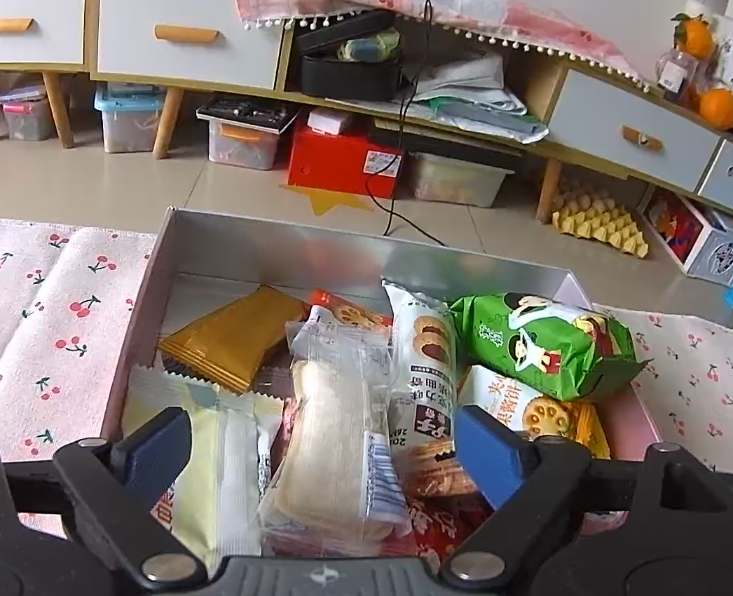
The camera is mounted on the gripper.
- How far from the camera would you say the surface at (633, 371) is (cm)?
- 22.8 cm
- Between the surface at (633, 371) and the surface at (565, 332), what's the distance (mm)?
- 45 mm
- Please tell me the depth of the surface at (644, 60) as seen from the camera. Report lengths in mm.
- 1057 mm
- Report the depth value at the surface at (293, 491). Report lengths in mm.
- 153 mm
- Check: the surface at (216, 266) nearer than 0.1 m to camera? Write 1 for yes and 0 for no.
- 0
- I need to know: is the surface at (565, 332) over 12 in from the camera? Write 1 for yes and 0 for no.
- 0
